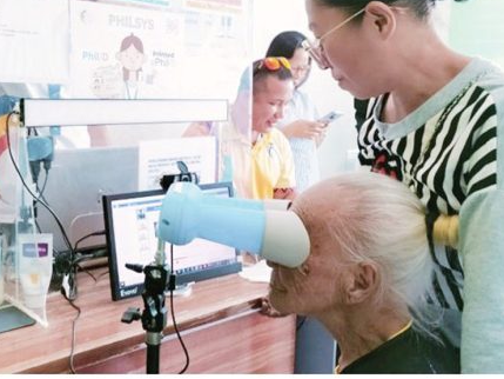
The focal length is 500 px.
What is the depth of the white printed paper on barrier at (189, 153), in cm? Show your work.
Opposite edges: (138, 166), (217, 159)
Physical size ~ 28.9 cm
Apparent size = sqrt((217 - 138)**2 + (166 - 159)**2) = 79 px
Distance = focal length * physical size / apparent size = 500 * 28.9 / 79 = 182.9 cm
